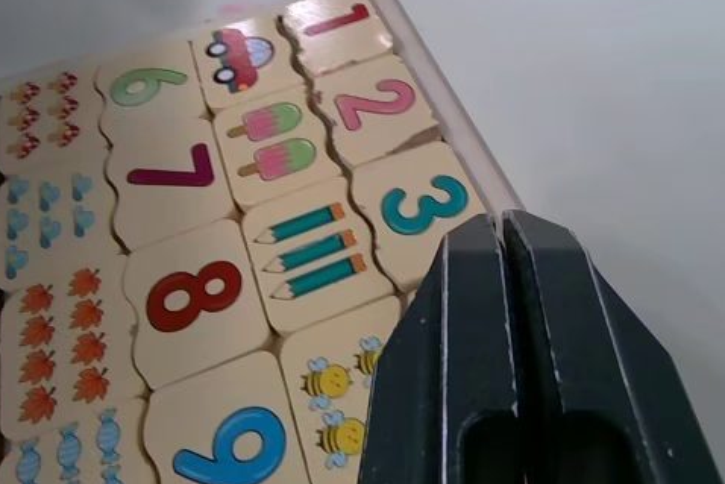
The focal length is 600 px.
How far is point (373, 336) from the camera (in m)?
0.129
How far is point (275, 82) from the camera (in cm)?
17.3
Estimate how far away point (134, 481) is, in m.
0.113
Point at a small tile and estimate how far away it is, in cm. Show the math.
Pixel: (220, 437)
Edges: (159, 478), (297, 441)
Span in the image = √((297 − 159)² + (478 − 441)²) = 143 px
True span ≈ 2.7 cm
Distance from the camera = focal length × true span ÷ span in the image = 600 × 2.7 ÷ 143 = 11.3 cm
